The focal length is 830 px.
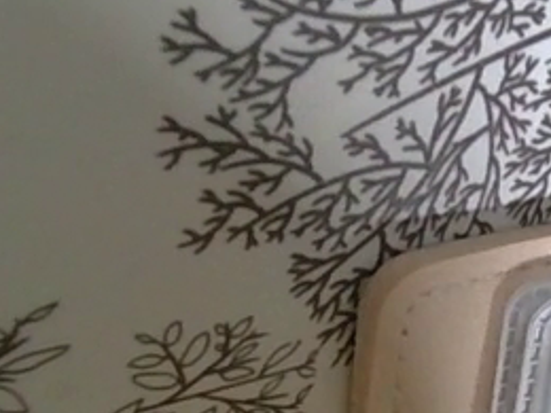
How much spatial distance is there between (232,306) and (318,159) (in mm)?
14

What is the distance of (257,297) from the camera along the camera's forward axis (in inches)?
2.71

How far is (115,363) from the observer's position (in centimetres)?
6.6

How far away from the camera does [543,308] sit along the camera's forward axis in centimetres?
7.6

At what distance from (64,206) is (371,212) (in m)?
0.025

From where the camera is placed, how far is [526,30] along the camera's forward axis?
0.070 m

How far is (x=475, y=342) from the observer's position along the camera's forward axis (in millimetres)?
76

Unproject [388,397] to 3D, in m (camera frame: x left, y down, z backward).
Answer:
(-0.011, 0.018, -0.076)

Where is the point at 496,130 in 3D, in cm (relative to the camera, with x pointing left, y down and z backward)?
(-2.0, -0.7, -7.3)

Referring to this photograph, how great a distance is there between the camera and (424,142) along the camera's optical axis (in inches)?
2.77

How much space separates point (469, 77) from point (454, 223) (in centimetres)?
1.4

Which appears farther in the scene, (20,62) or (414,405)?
(414,405)

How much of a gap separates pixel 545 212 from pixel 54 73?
47 millimetres

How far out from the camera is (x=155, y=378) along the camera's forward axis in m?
0.068

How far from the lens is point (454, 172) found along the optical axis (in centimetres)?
7.3

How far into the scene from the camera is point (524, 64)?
0.072 metres

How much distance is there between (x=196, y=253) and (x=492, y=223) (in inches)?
1.13

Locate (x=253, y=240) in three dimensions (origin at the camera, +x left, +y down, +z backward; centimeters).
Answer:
(0.2, 0.3, -6.7)
